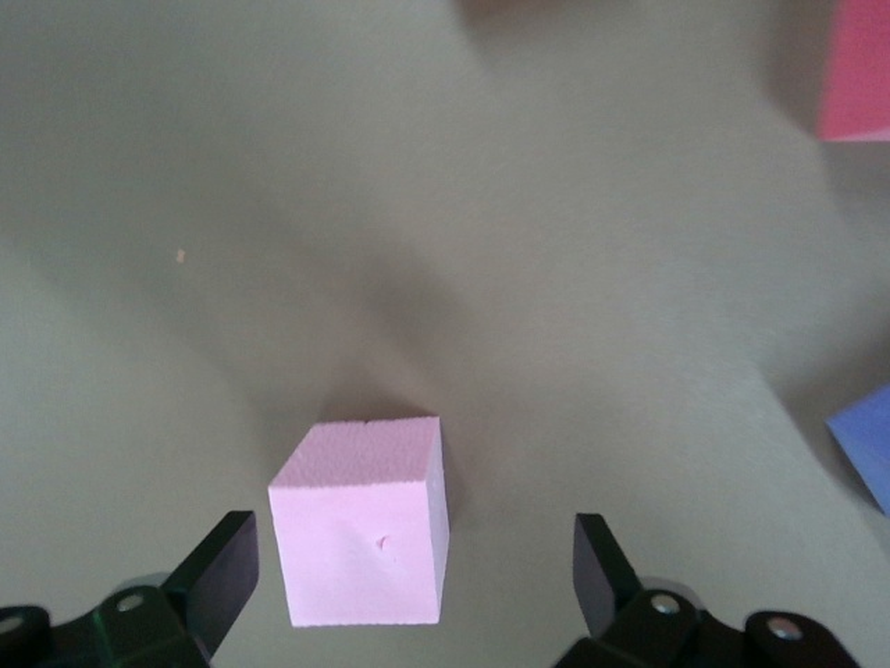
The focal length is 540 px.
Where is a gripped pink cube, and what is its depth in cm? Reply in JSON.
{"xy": [356, 497], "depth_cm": 19.5}
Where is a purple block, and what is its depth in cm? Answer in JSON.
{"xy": [860, 427], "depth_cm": 22.9}
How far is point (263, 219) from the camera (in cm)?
23.3
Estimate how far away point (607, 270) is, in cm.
23.0
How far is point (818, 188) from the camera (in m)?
0.22
